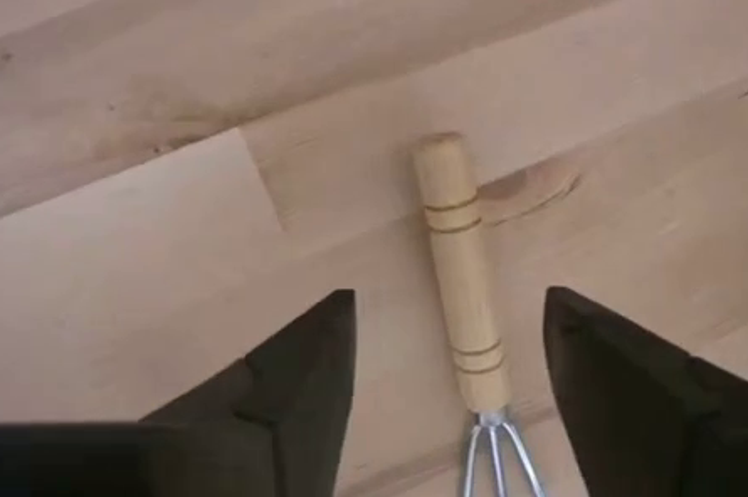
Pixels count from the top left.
Do you know how wide the pale wooden handle is? Use cm.
1.6 cm

Estimate the distance between the camera and the pale wooden handle.
A. 25.6 cm
B. 15.8 cm
C. 9.8 cm
B. 15.8 cm

